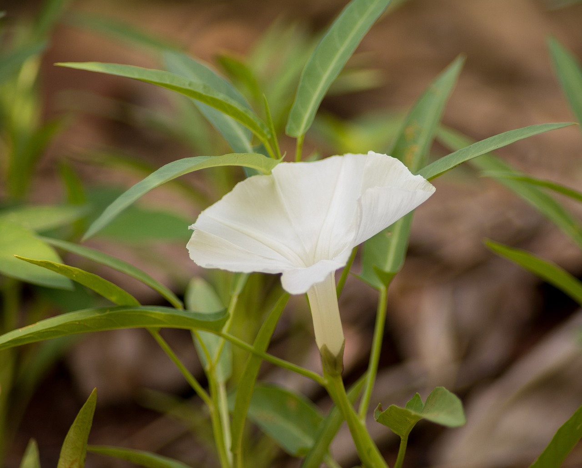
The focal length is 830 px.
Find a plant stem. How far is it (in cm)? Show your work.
Position in the image: (374, 352)
Edges: (363, 420), (386, 286)
Size in pixels = sqrt((386 - 363)^2 + (420 - 286)^2) = 136 px
True size ≈ 3.1 cm
Distance from the camera = focal length * true size / size in pixels = 830 * 3.1 / 136 = 18.9 cm
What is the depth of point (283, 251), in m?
0.155
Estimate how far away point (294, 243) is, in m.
0.155
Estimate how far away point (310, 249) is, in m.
0.156
